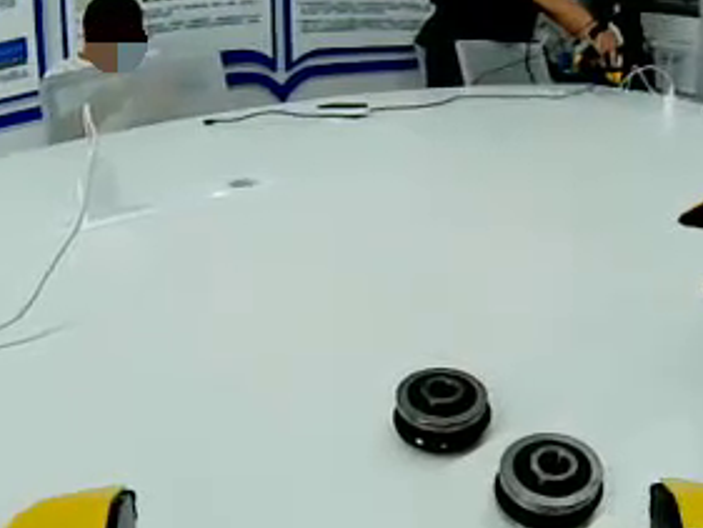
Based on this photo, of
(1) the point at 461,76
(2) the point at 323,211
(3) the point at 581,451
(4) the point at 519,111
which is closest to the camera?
(3) the point at 581,451

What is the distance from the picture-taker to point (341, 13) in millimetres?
2389

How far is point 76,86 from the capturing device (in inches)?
38.48

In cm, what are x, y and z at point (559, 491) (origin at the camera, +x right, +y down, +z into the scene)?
(7.7, 8.7, 17.6)

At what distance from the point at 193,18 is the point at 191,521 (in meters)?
2.249

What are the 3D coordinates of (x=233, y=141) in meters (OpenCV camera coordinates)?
(-0.195, -0.200, 0.845)

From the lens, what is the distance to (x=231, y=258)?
424mm

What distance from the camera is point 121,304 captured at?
0.358 metres

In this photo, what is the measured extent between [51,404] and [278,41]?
2.317m

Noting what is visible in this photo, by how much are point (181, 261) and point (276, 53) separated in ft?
6.999

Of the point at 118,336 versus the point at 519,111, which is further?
the point at 519,111

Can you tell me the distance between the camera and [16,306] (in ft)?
1.170

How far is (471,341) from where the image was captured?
30.4 cm

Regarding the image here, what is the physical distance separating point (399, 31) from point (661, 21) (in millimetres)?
1585

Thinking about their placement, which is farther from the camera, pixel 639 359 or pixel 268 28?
pixel 268 28

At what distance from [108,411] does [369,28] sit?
2.588 meters

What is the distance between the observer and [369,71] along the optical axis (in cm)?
260.6

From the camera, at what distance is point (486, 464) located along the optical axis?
21.5 centimetres

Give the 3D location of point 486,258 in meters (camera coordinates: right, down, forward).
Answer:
(0.105, -0.004, 0.404)

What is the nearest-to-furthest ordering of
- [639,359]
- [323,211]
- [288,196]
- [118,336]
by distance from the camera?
[639,359], [118,336], [323,211], [288,196]

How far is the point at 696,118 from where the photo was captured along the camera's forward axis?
106.5cm

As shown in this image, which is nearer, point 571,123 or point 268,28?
point 571,123

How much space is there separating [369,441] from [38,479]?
161 millimetres
